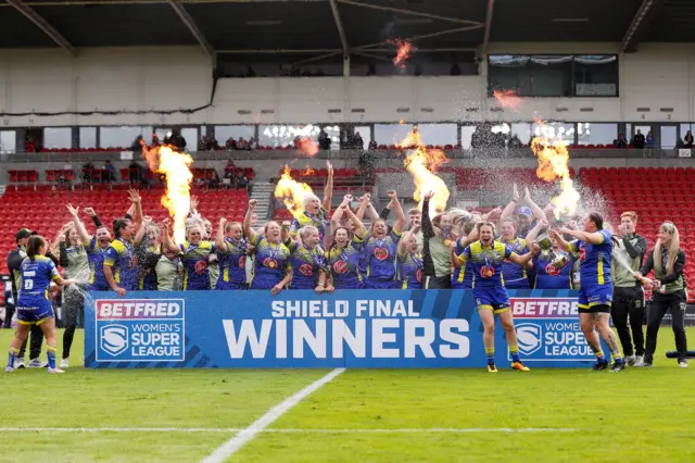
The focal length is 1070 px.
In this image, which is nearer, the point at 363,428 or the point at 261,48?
the point at 363,428

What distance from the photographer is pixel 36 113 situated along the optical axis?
132 ft

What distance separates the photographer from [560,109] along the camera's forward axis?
39.0 m

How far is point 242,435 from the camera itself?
26.6 feet

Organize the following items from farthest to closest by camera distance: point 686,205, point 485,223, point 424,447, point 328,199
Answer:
point 686,205 → point 328,199 → point 485,223 → point 424,447

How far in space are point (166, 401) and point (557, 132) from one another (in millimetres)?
30290

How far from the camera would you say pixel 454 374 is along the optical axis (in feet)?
44.2

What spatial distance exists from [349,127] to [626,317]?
25617 mm

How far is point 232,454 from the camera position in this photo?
7.23 meters

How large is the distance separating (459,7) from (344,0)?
4062 millimetres

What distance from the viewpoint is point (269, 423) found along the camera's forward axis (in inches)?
346

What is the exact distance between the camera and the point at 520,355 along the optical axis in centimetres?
1457

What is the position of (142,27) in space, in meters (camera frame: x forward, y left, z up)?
(37.69, 7.19, 7.15)

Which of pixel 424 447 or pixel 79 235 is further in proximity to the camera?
pixel 79 235

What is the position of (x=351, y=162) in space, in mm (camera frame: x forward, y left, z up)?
(38125, -135, 2450)

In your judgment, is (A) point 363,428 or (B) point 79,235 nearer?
(A) point 363,428

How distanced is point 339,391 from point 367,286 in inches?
164

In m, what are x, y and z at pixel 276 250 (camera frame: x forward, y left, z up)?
(14.95, 0.99, -0.26)

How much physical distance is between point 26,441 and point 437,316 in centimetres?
748

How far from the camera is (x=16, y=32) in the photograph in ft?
125

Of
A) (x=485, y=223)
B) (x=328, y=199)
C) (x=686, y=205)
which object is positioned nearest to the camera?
(x=485, y=223)

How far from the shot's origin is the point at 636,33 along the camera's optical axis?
36.6 meters

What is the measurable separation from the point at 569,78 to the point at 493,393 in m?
29.7
